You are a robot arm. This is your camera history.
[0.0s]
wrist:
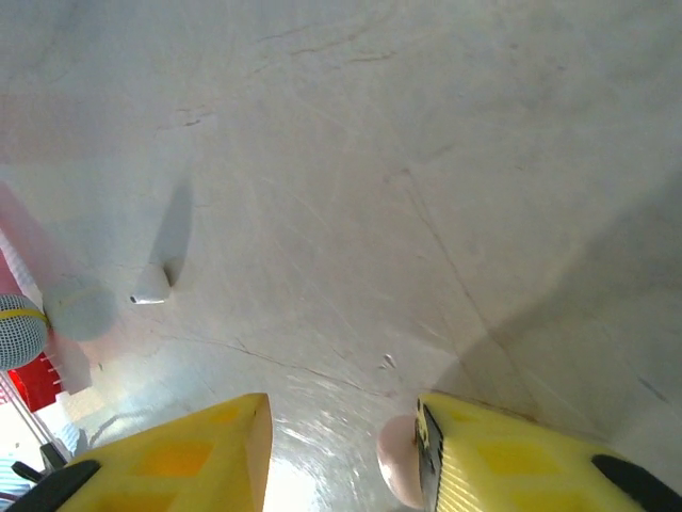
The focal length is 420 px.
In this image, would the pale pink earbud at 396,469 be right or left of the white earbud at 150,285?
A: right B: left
A: right
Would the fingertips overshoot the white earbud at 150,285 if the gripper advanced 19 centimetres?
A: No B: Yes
B: Yes
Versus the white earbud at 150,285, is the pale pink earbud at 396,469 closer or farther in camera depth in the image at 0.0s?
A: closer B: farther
A: closer
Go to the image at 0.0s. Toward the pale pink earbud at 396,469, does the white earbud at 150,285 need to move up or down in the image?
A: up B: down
B: down
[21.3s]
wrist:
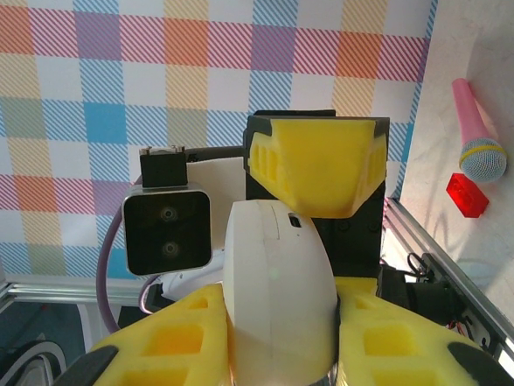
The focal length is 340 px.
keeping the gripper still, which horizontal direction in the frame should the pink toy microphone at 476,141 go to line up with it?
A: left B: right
A: left
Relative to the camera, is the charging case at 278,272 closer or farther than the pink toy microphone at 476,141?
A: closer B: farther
A: closer
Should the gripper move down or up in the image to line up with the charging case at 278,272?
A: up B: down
A: up
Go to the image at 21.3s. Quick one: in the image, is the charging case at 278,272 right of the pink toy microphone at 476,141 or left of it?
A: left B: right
A: left
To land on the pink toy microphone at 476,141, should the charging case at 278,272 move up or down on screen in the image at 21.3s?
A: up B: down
A: up
